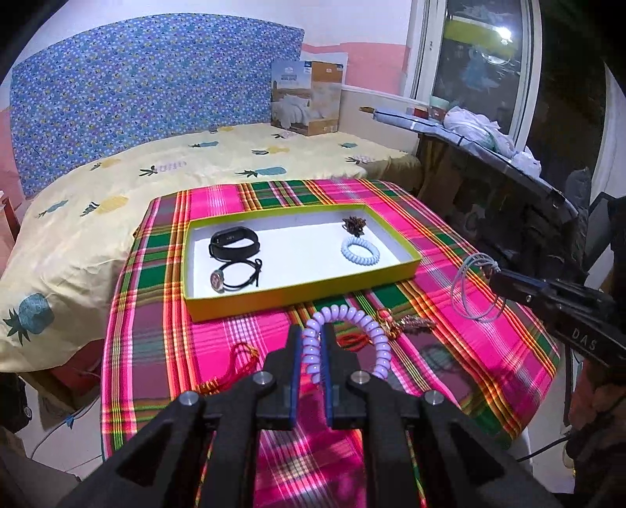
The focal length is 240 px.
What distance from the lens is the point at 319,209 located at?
1.186 ft

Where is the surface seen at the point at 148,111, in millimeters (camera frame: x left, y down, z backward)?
(882, -857, -877)

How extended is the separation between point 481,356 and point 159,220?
50.0cm

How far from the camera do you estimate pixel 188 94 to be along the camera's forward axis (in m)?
0.981

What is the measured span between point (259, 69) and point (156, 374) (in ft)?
5.732

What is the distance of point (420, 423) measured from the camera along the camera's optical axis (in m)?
0.060

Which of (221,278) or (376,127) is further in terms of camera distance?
(376,127)

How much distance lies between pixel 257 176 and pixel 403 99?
109.2cm

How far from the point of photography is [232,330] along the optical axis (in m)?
0.215

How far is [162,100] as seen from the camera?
2.940 ft

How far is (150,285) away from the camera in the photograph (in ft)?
0.784

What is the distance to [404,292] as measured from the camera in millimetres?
282

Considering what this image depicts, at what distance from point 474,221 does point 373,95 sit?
997 millimetres

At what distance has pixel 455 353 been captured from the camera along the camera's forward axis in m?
0.216

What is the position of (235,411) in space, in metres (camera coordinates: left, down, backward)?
(0.022, 0.043, -0.060)

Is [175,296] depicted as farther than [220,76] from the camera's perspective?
No

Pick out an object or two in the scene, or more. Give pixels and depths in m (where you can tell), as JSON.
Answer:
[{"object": "pineapple sheet", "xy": [157, 183], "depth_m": 0.634}, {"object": "lilac coil band", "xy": [353, 318]}, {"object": "plaid cloth", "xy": [449, 343], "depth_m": 0.227}]
